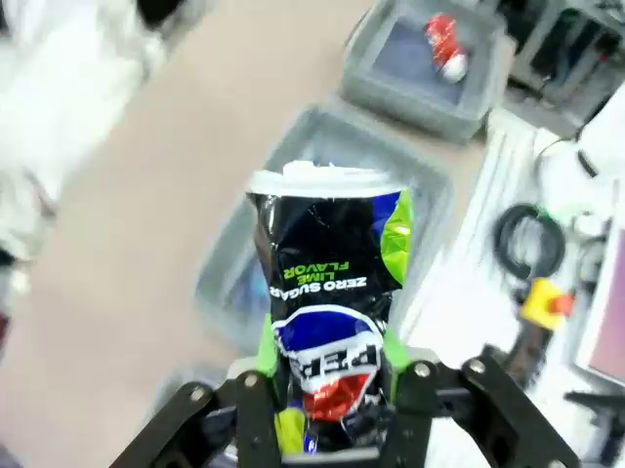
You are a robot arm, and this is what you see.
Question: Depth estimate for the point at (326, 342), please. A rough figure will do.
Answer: Approximately 11 centimeters

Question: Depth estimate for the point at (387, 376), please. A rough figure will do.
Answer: Approximately 11 centimeters

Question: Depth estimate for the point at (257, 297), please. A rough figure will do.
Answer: Approximately 45 centimeters

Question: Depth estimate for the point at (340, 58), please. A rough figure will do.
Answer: Approximately 57 centimeters

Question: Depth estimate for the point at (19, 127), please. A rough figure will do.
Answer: Approximately 43 centimeters

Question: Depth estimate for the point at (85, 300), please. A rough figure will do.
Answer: Approximately 46 centimeters

